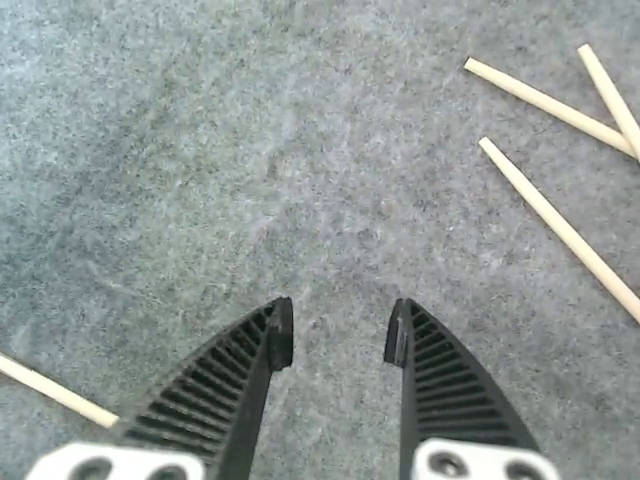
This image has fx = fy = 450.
**Please verify whether the lens is less than 9 centimetres from the point at 95,358.**
No

**distance from camera to the point at 183,233?**
Approximately 19.7 centimetres

**Could you check if the point at 378,332 is closer to the camera than 9.6 centimetres?**
No

**Determine whether the point at 595,347 is located at a distance greater than 8 centimetres from the camera.**
Yes

**Depth to the point at 309,101, please.**
Approximately 20.4 centimetres

